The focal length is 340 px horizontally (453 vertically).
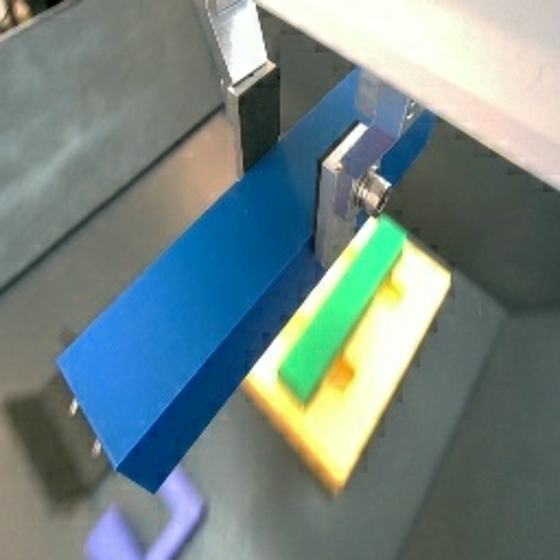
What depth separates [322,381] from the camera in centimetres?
35.7

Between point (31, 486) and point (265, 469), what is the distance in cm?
25.7

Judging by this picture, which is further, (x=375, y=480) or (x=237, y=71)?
(x=375, y=480)

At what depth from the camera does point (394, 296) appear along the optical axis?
42.2 centimetres

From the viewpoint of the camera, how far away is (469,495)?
334mm

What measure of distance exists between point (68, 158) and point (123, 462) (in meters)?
0.523

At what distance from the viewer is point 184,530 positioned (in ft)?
1.069

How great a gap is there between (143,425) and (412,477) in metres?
0.356

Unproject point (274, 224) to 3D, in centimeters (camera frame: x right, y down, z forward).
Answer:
(0.0, -1.6, 13.4)

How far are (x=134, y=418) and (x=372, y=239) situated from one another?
1.152ft

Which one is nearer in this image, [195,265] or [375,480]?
[195,265]

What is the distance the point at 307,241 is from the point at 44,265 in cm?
50.3

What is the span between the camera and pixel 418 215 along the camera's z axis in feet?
1.579

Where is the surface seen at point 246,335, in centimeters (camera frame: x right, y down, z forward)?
(-1.0, 1.5, 12.4)

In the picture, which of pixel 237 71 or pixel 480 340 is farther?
pixel 480 340

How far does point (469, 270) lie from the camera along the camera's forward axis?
464mm

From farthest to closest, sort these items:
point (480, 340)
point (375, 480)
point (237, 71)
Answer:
1. point (480, 340)
2. point (375, 480)
3. point (237, 71)

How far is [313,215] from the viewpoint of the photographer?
13.2 cm

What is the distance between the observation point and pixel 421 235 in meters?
0.495

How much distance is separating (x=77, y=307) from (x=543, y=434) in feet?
1.814

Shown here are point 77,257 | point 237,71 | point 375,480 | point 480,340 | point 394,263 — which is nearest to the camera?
point 237,71

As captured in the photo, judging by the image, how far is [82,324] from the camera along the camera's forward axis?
1.485 feet

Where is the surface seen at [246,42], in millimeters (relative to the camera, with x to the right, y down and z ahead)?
(-10, -65, 124)
